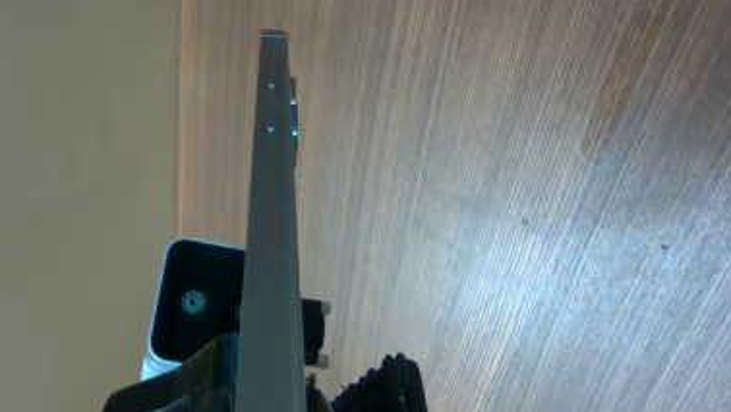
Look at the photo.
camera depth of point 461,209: 0.459 metres
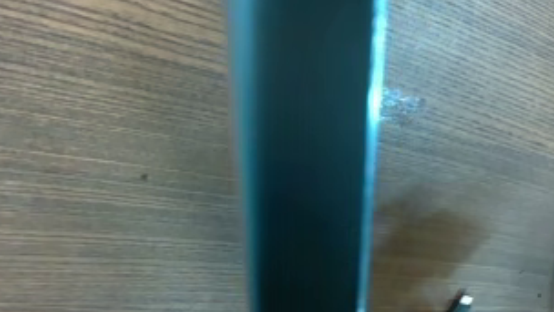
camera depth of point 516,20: 0.281 metres
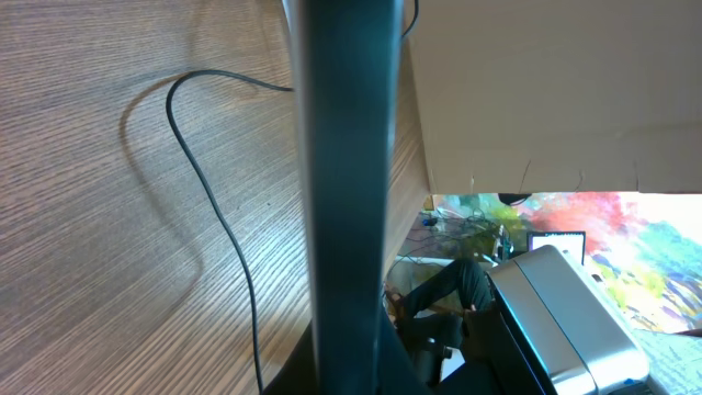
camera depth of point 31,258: 0.217 metres
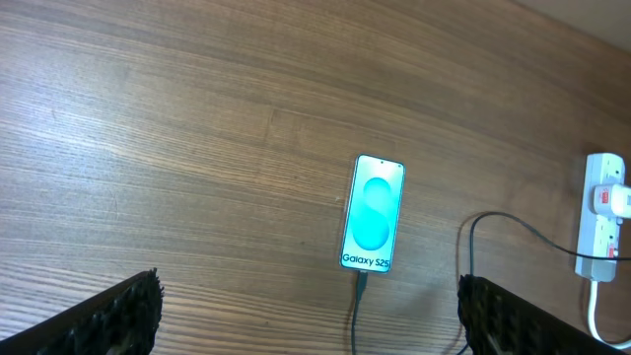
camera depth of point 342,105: 0.423 metres
